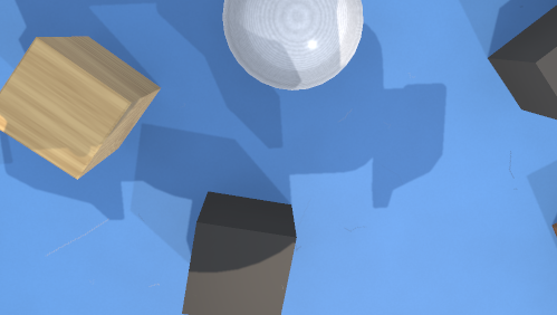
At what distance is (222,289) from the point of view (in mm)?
163

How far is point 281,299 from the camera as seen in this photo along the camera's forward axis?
0.164 m

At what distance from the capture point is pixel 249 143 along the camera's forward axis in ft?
0.604

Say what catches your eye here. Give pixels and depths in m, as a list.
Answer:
- ball (293,17): 0.132 m
- block (240,259): 0.160 m

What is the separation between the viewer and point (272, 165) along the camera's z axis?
18.6 cm

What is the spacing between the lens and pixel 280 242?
0.159 meters

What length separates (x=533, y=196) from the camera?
0.629 feet

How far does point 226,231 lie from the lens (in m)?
0.158

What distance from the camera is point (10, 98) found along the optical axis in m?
0.138
